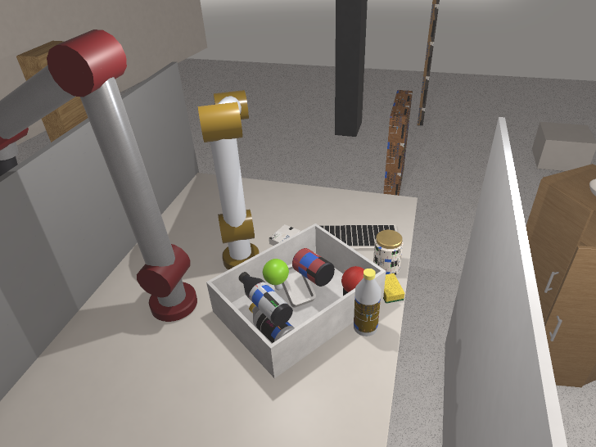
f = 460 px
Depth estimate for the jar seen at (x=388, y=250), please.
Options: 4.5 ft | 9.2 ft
4.5 ft

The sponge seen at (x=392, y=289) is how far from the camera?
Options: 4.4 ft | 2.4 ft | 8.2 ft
4.4 ft

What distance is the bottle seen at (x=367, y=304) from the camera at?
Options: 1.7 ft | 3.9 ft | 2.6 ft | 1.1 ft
3.9 ft

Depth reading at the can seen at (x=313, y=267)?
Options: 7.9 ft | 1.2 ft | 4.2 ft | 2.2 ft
4.2 ft

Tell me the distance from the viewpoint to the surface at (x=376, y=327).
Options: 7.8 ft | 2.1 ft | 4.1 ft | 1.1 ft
4.1 ft

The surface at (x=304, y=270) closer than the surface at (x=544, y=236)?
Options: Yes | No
Yes

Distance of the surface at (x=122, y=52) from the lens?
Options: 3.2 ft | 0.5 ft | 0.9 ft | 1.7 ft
3.2 ft

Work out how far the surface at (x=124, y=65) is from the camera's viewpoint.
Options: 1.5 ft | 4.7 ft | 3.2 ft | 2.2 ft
3.2 ft

